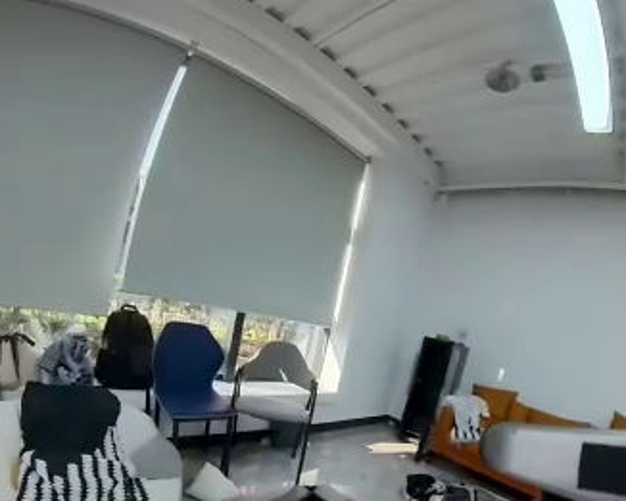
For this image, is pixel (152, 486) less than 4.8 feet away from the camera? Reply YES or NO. YES.
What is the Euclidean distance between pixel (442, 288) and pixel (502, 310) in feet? Around 2.1 feet.
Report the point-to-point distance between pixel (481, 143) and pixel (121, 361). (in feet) Around 11.0 feet.
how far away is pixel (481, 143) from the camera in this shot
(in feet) Around 8.6 feet.
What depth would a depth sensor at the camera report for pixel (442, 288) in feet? Around 9.6 feet.
